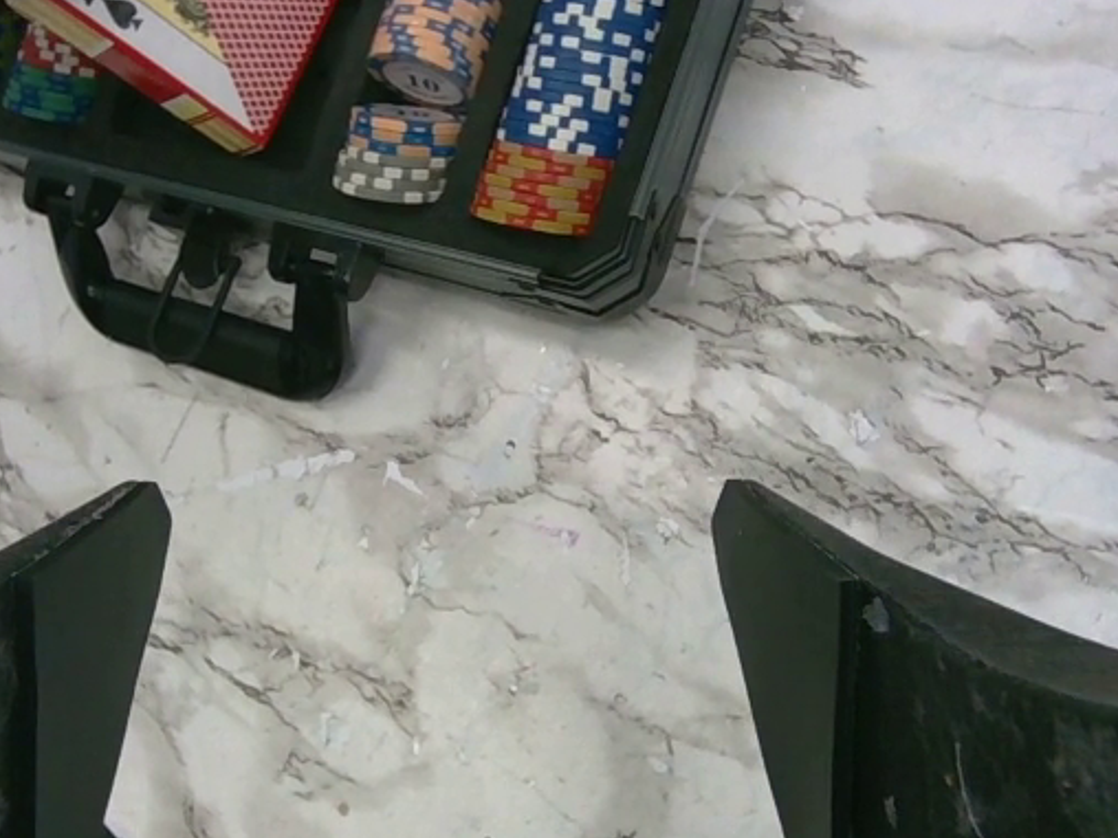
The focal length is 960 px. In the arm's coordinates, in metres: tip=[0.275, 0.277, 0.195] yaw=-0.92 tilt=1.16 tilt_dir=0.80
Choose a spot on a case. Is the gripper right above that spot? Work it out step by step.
Case: pixel (130, 155)
Going straight down, the gripper lands at: (643, 571)
Offset right in the image ≈ -0.170 m
Offset up in the image ≈ 0.152 m
Image right, in the arm's axes = (cos(yaw), sin(yaw)) = (cos(-0.92), sin(-0.92)) = (0.606, -0.796)
Image up, in the arm's axes = (-sin(yaw), cos(yaw)) = (0.796, 0.606)
Move = offset right * image right + offset up * image up = -0.170 * (0.606, -0.796) + 0.152 * (0.796, 0.606) = (0.018, 0.227) m
Goal = tip + move = (0.275, 0.277) + (0.018, 0.227) = (0.293, 0.504) m
Length of the move = sqrt(0.018^2 + 0.227^2) = 0.228 m
Lined up (within 0.02 m)? 0.228 >= 0.02, so no
